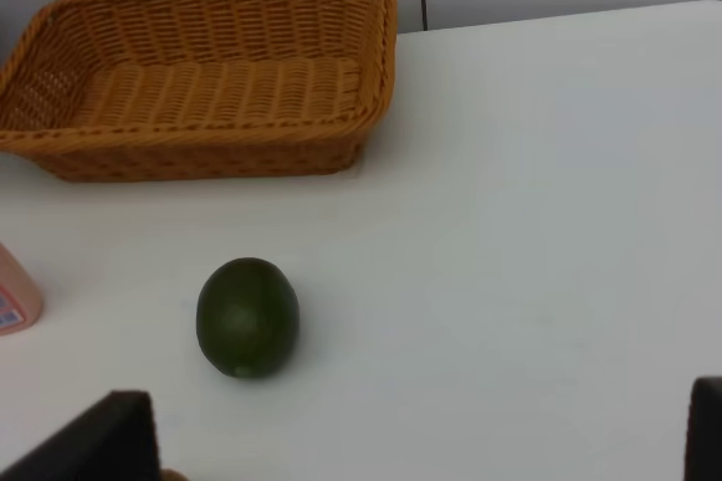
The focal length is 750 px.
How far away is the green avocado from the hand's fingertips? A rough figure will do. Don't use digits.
three hundred one millimetres
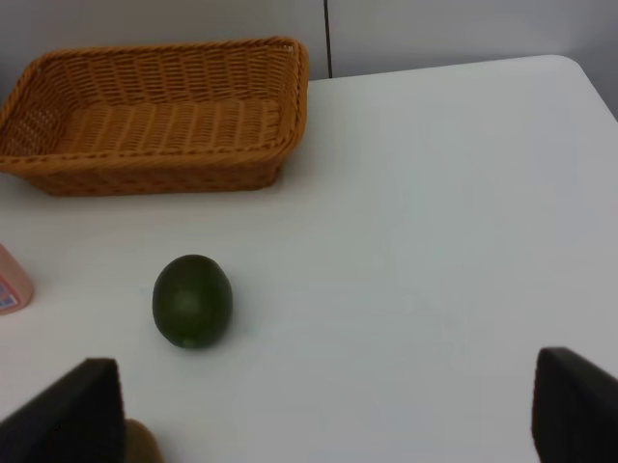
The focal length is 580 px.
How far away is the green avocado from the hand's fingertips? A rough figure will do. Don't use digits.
three hundred two millimetres
